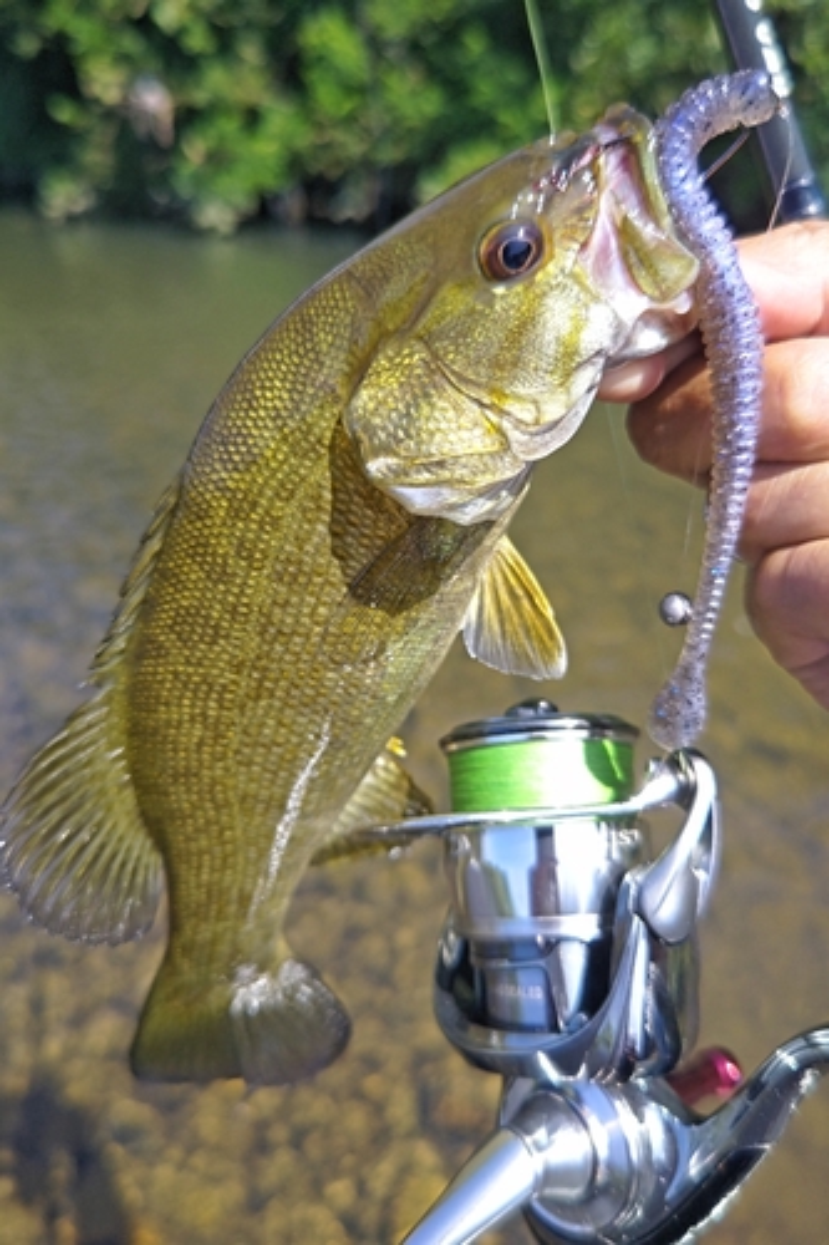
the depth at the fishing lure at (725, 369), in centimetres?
31.8 centimetres
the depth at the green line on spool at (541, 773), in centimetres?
34.5 centimetres
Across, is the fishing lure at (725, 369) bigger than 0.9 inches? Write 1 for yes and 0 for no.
0
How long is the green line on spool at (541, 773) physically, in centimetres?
3.7 centimetres
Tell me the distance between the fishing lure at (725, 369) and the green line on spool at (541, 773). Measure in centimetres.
8.9 centimetres
